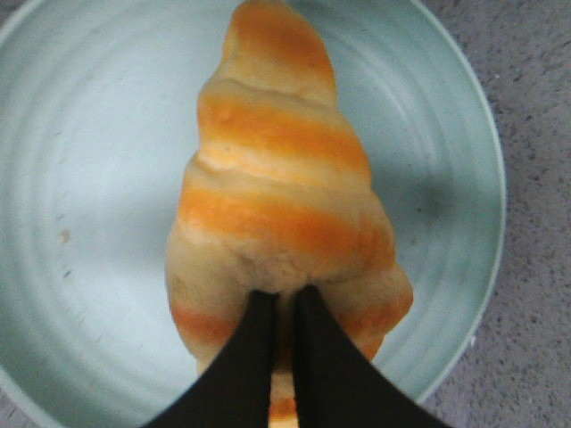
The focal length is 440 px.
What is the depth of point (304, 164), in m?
0.12
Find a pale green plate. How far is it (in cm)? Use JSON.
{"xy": [102, 78], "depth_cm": 16.3}
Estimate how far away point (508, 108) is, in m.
0.21
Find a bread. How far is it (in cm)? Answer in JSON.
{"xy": [280, 214], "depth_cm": 11.2}
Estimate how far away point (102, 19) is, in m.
0.16
